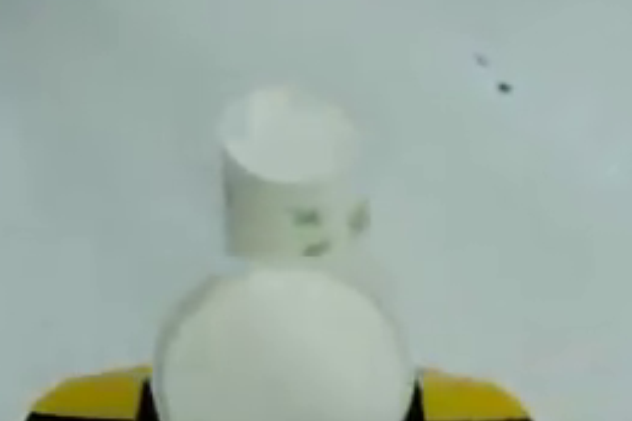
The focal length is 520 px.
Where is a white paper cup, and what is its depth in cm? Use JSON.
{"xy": [294, 202], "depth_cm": 18.1}
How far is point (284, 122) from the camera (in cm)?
19.4
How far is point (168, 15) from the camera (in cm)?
42.4
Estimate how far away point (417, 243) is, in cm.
25.0
